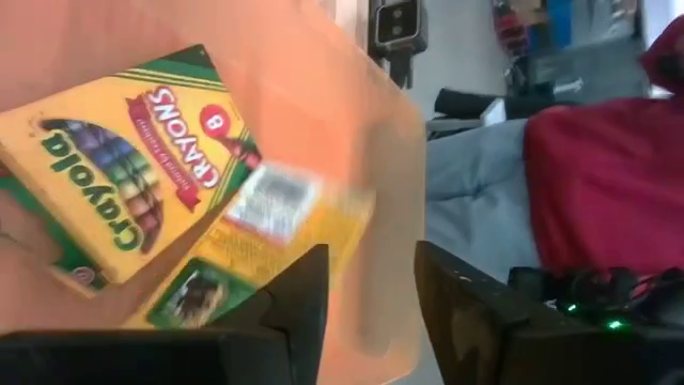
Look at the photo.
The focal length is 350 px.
distance camera the surface at column 468, row 275
=> about 81 millimeters
Q: distance between the box seen at column 118, row 160 and the surface at column 515, row 85?
=> about 6036 millimeters
I'd like the distance from the camera to the box seen at column 118, row 160.
=> about 141 millimeters
